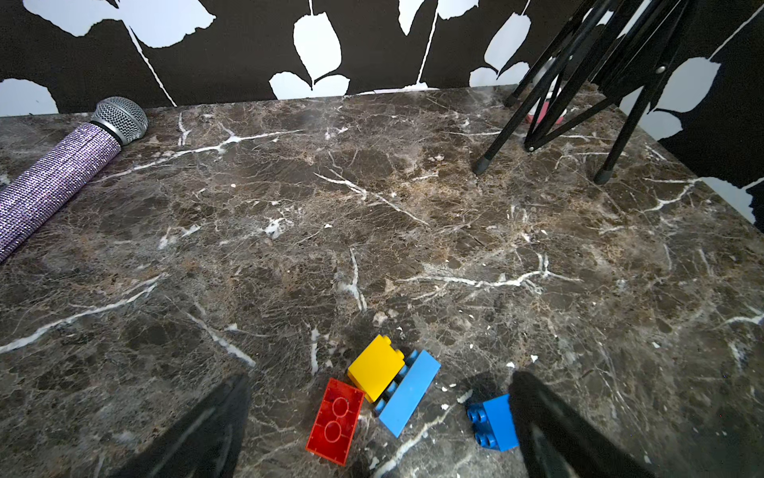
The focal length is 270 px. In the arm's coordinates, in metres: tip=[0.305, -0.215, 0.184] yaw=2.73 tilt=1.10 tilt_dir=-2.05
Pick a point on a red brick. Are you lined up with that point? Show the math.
Red brick: at (334, 419)
Where the gripper would land if lowered straight down: (351, 413)
Error right in the image ≈ -0.014 m
Error up in the image ≈ -0.004 m
Image right, in the arm's axes = (cos(yaw), sin(yaw)) = (cos(2.73), sin(2.73)) = (-0.916, 0.400)
Image up, in the arm's axes = (-sin(yaw), cos(yaw)) = (-0.400, -0.916)
Move = error right × image right + error up × image up = -0.014 × (-0.916, 0.400) + (-0.004) × (-0.400, -0.916) = (0.014, -0.002) m
New position = tip + move = (0.305, -0.215) + (0.014, -0.002) = (0.319, -0.217) m
Distance to move = √(0.014² + (-0.002)²) = 0.014 m
Lined up (within 0.02 m)? 0.014 < 0.02, so yes
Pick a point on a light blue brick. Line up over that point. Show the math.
Light blue brick: at (409, 388)
Where the gripper would land if lowered straight down: (351, 413)
Error right in the image ≈ 0.046 m
Error up in the image ≈ 0.016 m
Image right, in the arm's axes = (cos(yaw), sin(yaw)) = (cos(2.73), sin(2.73)) = (-0.916, 0.400)
Image up, in the arm's axes = (-sin(yaw), cos(yaw)) = (-0.400, -0.916)
Move = error right × image right + error up × image up = 0.046 × (-0.916, 0.400) + 0.016 × (-0.400, -0.916) = (-0.049, 0.004) m
New position = tip + move = (0.305, -0.215) + (-0.049, 0.004) = (0.256, -0.211) m
Distance to move = √((-0.049)² + 0.004²) = 0.049 m
Lined up before moving (within 0.02 m)? 0.049 ≥ 0.02, so no
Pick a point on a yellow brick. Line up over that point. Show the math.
Yellow brick: at (376, 366)
Where the gripper would land if lowered straight down: (351, 413)
Error right in the image ≈ 0.018 m
Error up in the image ≈ 0.031 m
Image right, in the arm's axes = (cos(yaw), sin(yaw)) = (cos(2.73), sin(2.73)) = (-0.916, 0.400)
Image up, in the arm's axes = (-sin(yaw), cos(yaw)) = (-0.400, -0.916)
Move = error right × image right + error up × image up = 0.018 × (-0.916, 0.400) + 0.031 × (-0.400, -0.916) = (-0.029, -0.021) m
New position = tip + move = (0.305, -0.215) + (-0.029, -0.021) = (0.276, -0.236) m
Distance to move = √((-0.029)² + (-0.021)²) = 0.036 m
Lined up before moving (within 0.02 m)? 0.036 ≥ 0.02, so no
